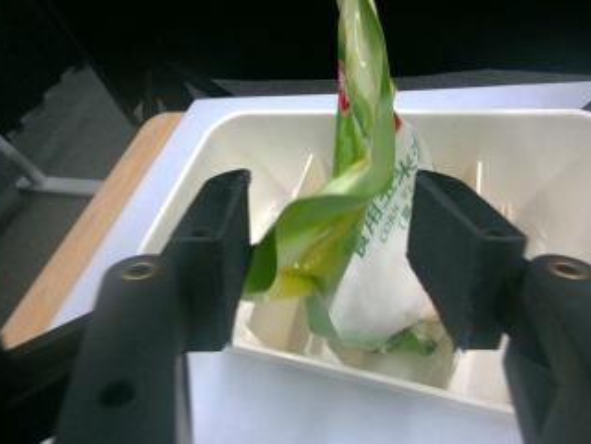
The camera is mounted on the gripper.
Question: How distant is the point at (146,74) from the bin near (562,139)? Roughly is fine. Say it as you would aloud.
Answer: One hundred forty-two centimetres

